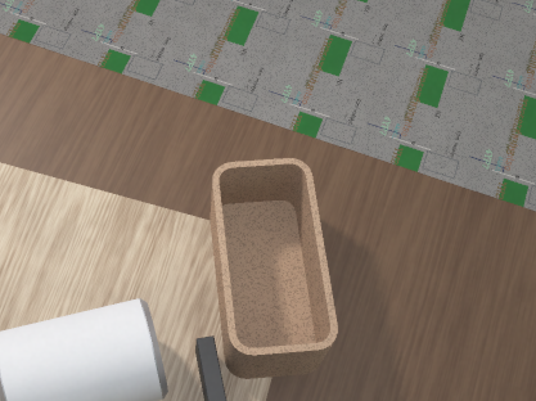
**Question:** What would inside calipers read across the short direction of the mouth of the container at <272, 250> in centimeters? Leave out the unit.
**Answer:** 6.6

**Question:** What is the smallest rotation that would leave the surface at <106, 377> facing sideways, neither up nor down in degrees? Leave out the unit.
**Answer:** 55

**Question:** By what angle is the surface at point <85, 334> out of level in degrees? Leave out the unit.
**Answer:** 16

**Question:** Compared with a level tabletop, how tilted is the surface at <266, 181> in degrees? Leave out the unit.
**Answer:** 90

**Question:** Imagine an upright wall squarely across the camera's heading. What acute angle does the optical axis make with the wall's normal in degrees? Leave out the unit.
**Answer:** 62

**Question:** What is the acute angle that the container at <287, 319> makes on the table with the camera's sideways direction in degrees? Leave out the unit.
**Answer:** 83

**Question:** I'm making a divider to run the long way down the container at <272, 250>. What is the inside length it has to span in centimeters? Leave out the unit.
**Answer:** 14.2

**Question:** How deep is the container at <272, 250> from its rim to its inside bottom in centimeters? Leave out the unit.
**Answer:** 6.0

